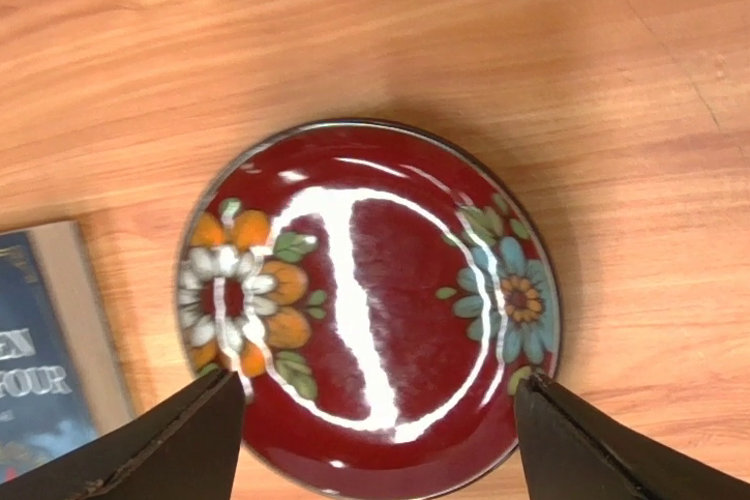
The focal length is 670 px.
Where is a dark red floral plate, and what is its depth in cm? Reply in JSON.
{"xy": [369, 282], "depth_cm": 26.3}
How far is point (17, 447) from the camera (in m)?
0.329
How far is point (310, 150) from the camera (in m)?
0.249
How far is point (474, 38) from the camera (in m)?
0.241
